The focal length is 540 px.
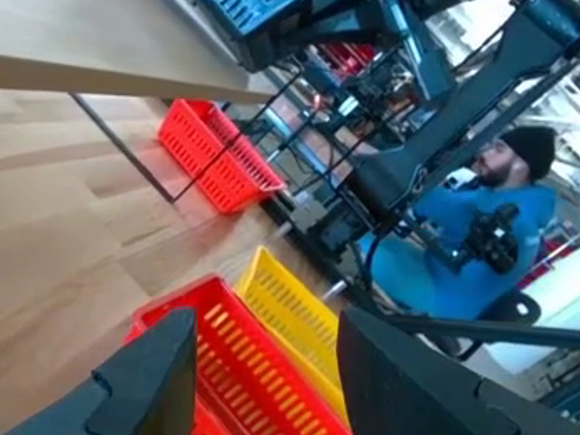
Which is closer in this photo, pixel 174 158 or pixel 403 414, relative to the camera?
pixel 403 414

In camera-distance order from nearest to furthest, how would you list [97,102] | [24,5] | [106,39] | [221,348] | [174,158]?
[24,5], [106,39], [221,348], [97,102], [174,158]

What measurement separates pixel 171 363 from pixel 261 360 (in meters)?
0.295

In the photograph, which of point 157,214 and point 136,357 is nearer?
point 136,357

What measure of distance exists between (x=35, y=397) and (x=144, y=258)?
0.181m

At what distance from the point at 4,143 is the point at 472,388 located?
1.308ft

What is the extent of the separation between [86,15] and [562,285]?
13.383ft

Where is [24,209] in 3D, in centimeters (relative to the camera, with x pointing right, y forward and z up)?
(-18.0, 34.8, 0.5)

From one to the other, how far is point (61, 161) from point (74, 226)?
7.8 cm

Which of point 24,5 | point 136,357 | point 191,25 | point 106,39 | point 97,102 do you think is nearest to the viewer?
point 136,357

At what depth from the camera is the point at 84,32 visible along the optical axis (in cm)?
21.7

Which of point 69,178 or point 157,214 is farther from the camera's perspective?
point 157,214

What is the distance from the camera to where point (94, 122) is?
0.530 m

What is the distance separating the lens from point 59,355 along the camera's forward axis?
0.283 metres

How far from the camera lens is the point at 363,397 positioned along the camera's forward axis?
0.301 ft

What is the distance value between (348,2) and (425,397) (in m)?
0.387

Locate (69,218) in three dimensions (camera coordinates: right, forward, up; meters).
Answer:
(-0.162, 0.382, 0.000)

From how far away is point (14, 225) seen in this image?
329mm

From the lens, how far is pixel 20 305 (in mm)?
287

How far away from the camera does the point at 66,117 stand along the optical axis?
49.0cm

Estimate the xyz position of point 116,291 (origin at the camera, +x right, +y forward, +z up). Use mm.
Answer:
(-121, 363, -52)

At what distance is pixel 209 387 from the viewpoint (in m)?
0.366

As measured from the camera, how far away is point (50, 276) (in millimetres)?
322
